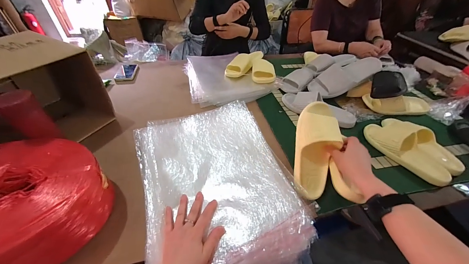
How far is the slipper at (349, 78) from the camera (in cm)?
82.1
